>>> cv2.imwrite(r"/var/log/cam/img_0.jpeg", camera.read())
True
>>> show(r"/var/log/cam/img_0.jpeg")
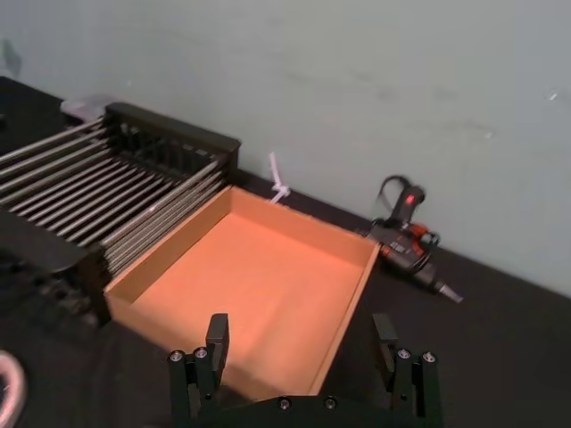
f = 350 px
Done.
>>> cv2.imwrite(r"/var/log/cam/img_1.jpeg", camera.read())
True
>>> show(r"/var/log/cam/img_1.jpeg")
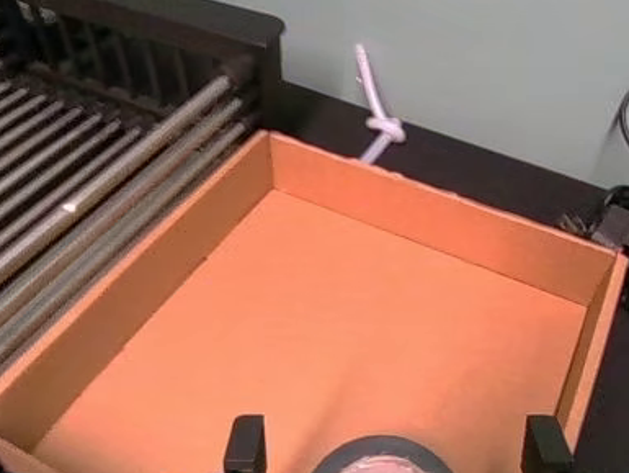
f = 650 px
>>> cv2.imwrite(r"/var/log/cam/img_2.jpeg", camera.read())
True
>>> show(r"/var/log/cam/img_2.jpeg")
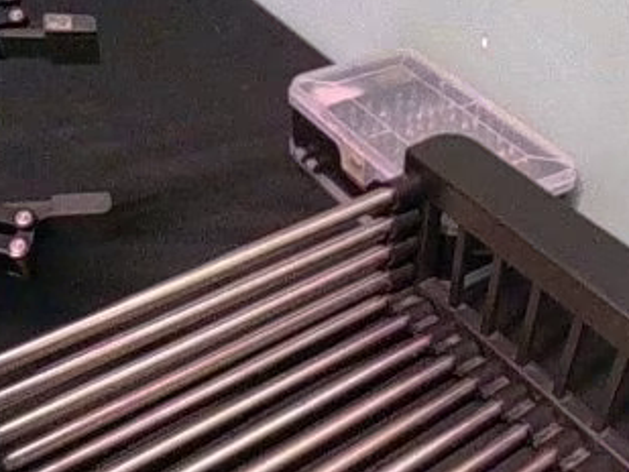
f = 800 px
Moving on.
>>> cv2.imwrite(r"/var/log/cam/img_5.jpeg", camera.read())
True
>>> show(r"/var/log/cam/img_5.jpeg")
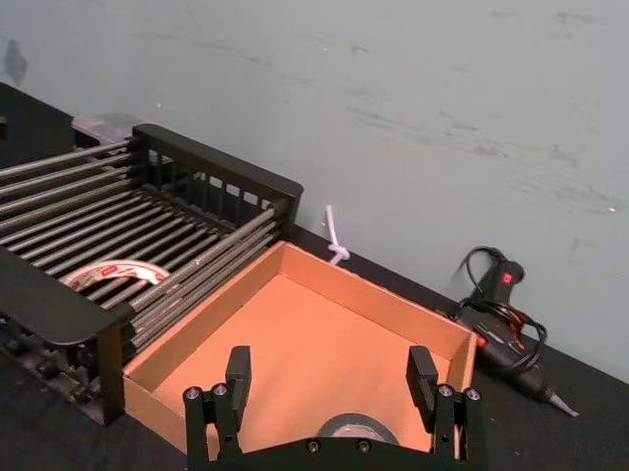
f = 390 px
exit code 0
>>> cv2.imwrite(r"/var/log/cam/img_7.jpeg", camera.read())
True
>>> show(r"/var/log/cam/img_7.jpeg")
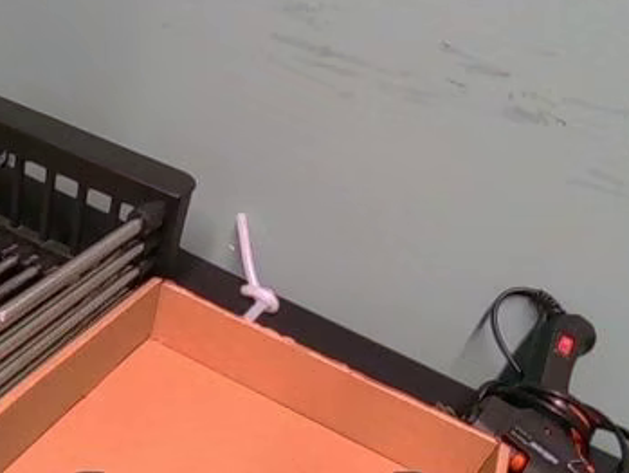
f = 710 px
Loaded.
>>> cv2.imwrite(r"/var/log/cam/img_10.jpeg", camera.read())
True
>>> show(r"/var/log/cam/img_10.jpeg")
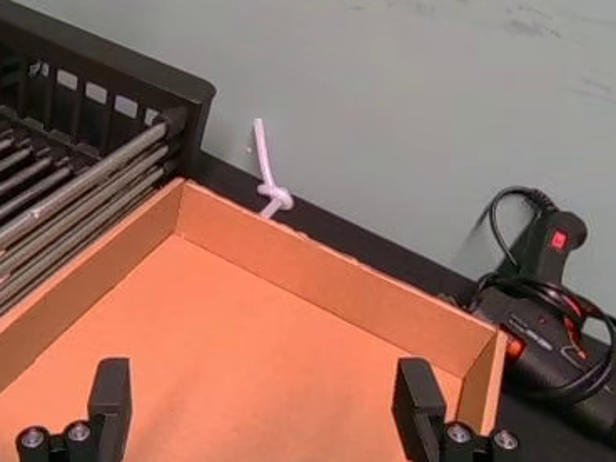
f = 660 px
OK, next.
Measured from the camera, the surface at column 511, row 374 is 38.6 cm away.
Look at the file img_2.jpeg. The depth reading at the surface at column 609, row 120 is 38.8 cm.
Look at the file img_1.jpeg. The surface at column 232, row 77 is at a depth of 34.0 cm.
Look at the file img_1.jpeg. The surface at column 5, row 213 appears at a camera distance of 37.0 cm.
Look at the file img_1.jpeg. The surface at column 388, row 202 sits 35.0 cm from the camera.
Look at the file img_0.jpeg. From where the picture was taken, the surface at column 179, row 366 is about 14.8 cm away.
